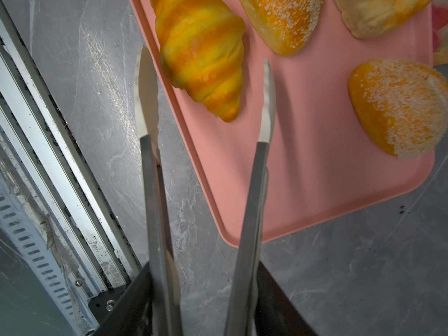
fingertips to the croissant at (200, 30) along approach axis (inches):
4.7
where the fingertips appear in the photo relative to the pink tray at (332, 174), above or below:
below
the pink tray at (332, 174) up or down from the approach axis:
down
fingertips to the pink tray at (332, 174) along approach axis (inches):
5.6
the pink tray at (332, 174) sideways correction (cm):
16.6 right
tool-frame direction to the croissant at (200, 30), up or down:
up
